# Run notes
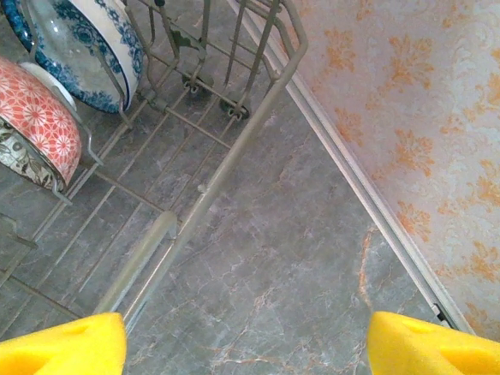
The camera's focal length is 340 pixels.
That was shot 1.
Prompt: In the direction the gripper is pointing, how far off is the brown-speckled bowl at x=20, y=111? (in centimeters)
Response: 13.9 cm forward.

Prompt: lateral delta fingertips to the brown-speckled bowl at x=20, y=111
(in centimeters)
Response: For the brown-speckled bowl at x=20, y=111: 13.9 cm left.

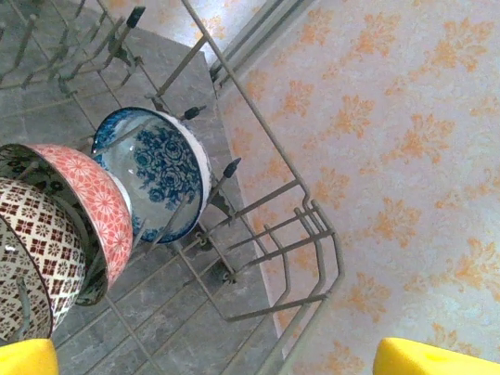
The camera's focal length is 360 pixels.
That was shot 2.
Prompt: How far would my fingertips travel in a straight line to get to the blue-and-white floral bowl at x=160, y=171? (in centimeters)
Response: Approximately 27.2 cm.

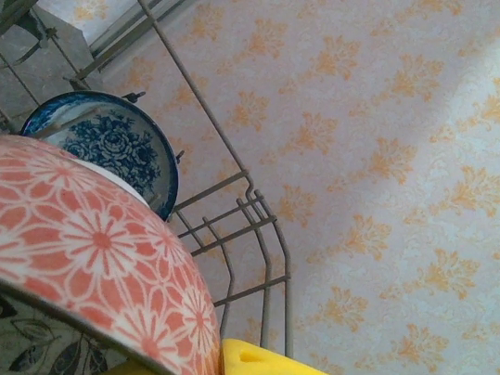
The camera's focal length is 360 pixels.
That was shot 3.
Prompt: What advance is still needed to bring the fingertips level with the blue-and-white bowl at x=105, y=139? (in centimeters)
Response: About 22.3 cm.

